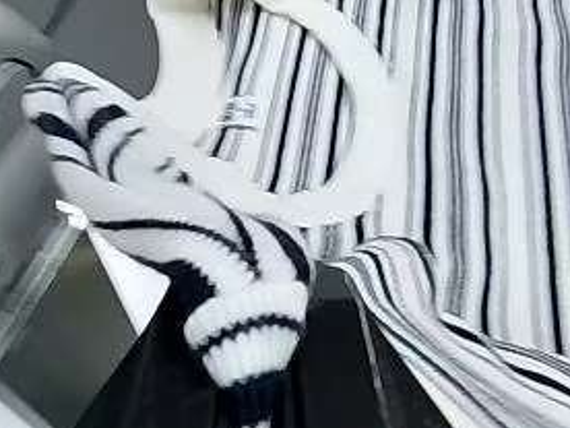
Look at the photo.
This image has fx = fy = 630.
Please determine whether the spot at (300, 50) is closer to the camera than the spot at (300, 178). True or false? -> False.
the depth at the spot at (143, 147)? -> About 8.5 centimeters.
What is the depth value of the spot at (523, 288)? -> About 24.8 centimeters.
Is the spot at (550, 116) out past 60 centimeters from the camera? True or false? -> False.
the depth at the spot at (387, 158)? -> About 28.2 centimeters.
